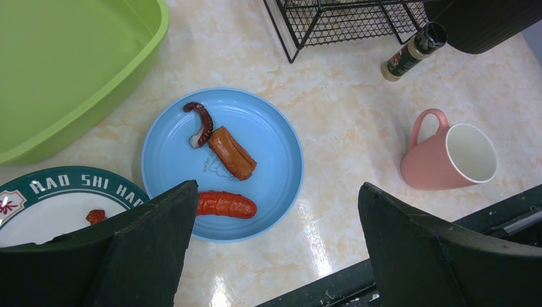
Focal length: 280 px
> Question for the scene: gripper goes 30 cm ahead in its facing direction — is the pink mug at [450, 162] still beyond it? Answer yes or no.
no
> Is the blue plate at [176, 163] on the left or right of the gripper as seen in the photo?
left
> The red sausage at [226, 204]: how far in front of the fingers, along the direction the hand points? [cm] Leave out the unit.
8.2
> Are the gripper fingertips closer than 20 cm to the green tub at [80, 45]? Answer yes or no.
no
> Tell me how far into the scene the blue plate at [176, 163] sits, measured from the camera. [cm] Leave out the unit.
34.6
